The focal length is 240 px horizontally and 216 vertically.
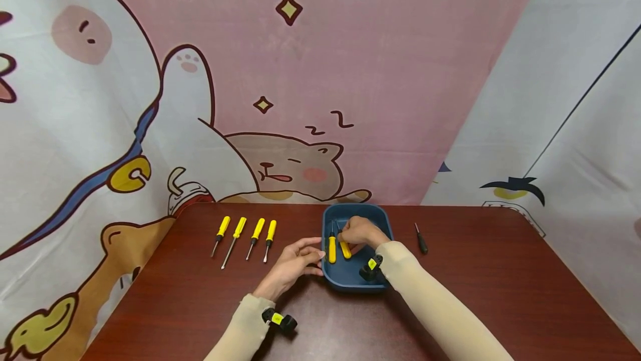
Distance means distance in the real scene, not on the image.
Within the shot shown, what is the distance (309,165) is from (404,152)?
23.4 cm

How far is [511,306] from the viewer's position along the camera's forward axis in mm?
465

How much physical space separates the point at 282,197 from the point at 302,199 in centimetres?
6.2

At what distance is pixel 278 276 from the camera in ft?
1.46

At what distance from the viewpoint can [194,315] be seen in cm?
49.5

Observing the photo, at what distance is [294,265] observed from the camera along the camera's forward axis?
45.7 centimetres

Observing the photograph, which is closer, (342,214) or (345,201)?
(342,214)

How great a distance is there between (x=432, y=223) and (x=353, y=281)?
0.993 feet

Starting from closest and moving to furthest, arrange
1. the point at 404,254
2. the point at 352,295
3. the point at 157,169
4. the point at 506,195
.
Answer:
the point at 404,254
the point at 352,295
the point at 157,169
the point at 506,195

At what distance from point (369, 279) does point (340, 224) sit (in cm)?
21.3

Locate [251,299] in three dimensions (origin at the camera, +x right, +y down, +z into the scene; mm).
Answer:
(-110, 231, 416)

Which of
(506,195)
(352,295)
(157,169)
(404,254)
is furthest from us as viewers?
(506,195)

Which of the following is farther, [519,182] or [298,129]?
[519,182]

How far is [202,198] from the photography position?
2.462 ft

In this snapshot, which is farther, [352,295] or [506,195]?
[506,195]

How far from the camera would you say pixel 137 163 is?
515 millimetres

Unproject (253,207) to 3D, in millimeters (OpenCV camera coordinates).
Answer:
(-188, 87, 733)

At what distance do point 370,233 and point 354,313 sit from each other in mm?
180

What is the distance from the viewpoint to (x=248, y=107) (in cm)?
49.5

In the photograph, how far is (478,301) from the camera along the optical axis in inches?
18.67

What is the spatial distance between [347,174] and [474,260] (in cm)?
36.8

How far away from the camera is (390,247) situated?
435 millimetres

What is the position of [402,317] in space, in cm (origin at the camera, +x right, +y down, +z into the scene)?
(17.6, 29.7, 46.5)
